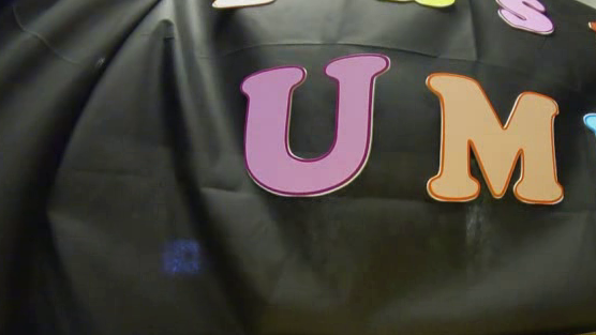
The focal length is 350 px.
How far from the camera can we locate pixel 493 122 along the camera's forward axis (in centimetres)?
59.7

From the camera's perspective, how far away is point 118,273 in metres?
0.549

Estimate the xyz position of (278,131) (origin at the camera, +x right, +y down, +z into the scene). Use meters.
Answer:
(-0.040, -0.080, 0.654)

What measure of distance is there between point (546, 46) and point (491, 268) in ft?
2.108

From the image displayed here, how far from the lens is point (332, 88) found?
2.153 ft

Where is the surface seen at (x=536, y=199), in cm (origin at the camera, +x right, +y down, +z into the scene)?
(45.1, 4.6, 54.2)

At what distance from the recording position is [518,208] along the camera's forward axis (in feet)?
1.786

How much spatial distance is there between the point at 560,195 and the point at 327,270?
0.494 m

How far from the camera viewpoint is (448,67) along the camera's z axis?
64.1 centimetres

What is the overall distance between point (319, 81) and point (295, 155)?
0.580 ft

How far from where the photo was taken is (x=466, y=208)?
0.562 metres

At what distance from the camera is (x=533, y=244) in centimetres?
51.7

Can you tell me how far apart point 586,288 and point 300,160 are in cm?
64.0

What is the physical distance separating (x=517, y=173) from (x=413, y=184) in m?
0.214

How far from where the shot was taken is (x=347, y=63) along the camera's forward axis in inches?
26.21

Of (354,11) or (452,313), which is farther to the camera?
(354,11)

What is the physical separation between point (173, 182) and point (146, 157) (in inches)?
3.26

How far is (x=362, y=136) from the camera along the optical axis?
2.013ft

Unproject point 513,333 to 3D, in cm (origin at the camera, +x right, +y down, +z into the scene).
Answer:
(40.4, 34.8, 48.0)
